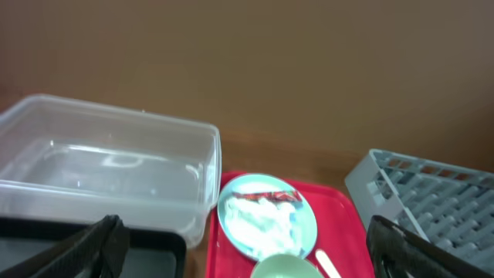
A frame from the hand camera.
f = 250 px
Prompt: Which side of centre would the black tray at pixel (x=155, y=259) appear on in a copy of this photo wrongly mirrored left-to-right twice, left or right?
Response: left

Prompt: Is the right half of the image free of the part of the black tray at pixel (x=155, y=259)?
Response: yes

